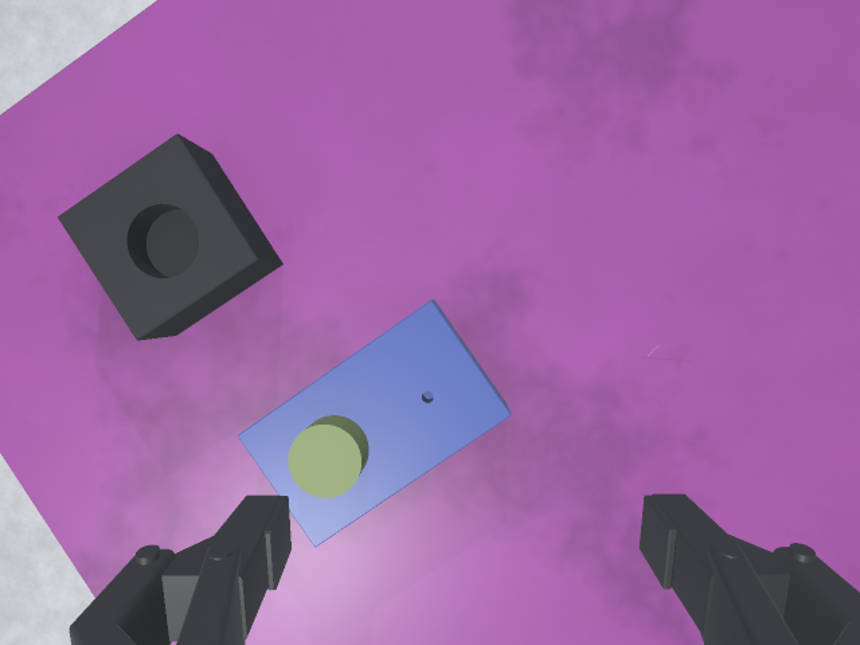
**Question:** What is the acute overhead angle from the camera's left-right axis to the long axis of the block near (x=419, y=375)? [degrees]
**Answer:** 35

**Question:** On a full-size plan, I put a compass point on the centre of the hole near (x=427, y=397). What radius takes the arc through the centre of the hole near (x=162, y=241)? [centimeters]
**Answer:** 13.0

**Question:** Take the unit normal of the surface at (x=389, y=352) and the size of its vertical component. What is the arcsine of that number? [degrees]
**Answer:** 90

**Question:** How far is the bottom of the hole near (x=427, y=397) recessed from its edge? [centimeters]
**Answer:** 1.0

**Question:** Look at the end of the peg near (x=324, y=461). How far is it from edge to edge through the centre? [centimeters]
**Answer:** 3.0

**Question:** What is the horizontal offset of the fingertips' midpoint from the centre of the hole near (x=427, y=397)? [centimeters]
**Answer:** 2.2

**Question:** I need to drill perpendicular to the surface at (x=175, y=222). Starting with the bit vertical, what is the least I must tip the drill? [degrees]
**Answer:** 0

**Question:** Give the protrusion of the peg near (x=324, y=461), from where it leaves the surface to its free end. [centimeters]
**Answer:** 1.8

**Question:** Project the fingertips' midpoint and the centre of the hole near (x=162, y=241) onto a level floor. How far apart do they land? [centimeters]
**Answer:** 15.2

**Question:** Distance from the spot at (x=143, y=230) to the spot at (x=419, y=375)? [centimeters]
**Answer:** 13.8

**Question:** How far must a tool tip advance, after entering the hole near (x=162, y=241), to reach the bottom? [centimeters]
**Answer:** 1.5

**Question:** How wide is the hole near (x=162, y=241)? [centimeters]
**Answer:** 3.1

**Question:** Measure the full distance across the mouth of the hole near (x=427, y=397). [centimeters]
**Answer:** 0.5

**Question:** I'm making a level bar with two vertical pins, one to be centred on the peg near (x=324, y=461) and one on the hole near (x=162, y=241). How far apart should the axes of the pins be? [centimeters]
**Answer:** 11.4

